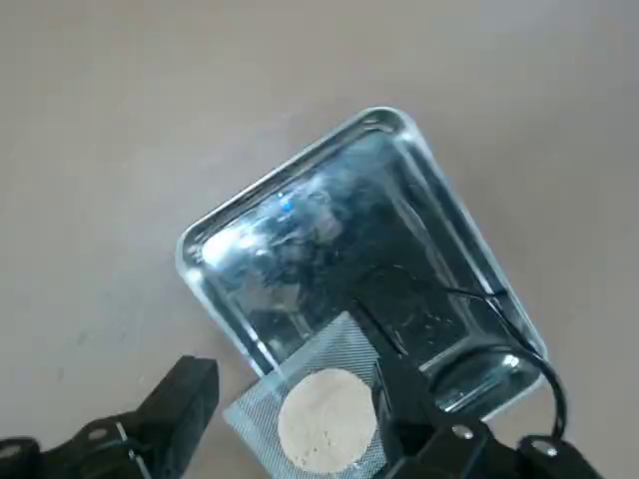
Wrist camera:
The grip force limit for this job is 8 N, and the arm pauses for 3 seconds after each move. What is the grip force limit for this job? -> The grip force limit is 8 N.
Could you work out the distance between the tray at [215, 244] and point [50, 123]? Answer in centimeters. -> Close to 15.4 cm.
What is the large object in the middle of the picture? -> A shiny metal tray
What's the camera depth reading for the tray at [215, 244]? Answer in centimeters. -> I'd estimate 30.6 cm.
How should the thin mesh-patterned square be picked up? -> Gently, by one edge or corner
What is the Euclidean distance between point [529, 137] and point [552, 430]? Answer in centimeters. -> Somewhere around 26.0 cm.
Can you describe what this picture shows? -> Black gripper parts are at the bottom of the view, by a mesh-patterned square with a pale round center and a shiny rectangular metal tray on a plain light surface.
